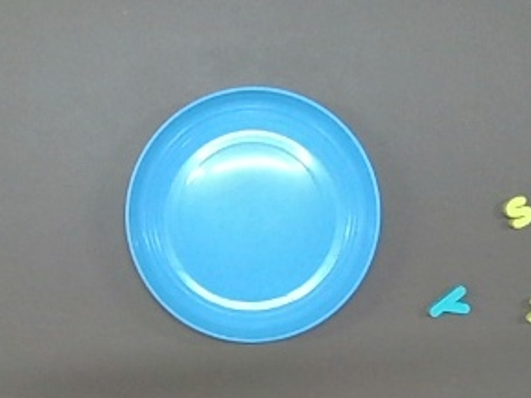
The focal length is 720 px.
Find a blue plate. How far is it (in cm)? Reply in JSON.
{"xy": [253, 192], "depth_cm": 57.1}
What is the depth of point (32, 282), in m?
0.589
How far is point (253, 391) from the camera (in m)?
0.599
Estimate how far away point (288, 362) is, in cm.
59.6
